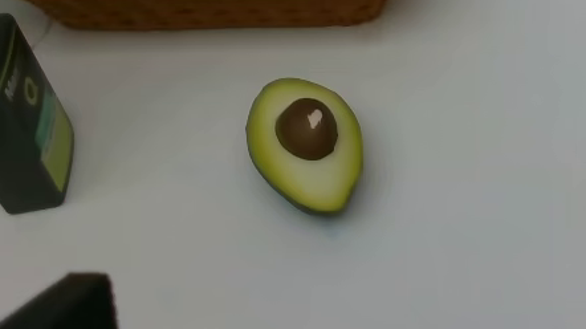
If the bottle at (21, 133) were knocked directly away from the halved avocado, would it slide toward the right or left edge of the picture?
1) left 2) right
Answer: 1
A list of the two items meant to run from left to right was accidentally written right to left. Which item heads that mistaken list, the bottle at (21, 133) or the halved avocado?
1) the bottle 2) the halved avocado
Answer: 2
